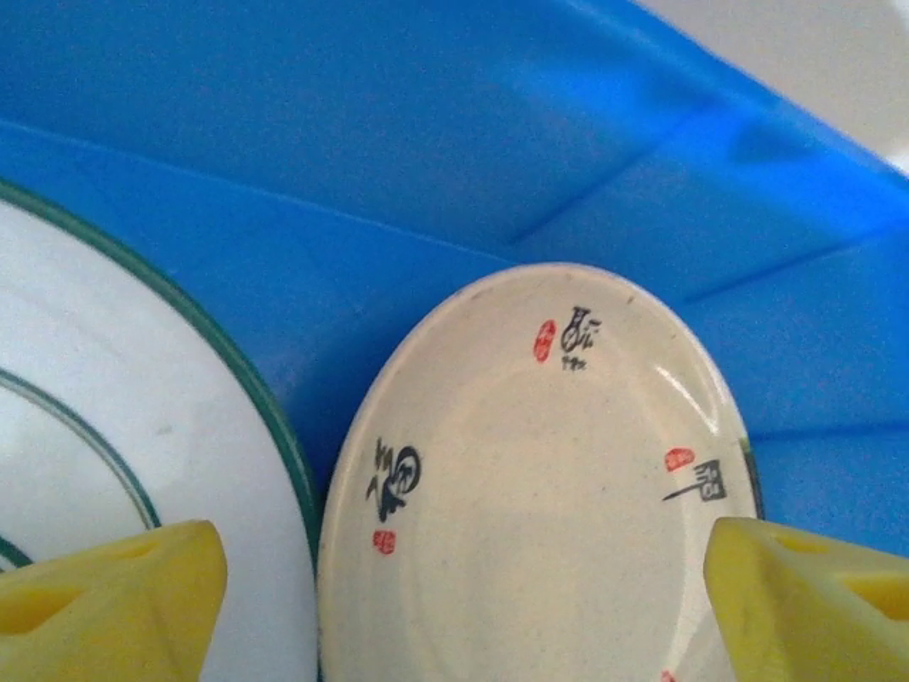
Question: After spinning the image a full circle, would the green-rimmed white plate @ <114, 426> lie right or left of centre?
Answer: left

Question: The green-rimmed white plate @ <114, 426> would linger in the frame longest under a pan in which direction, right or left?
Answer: left

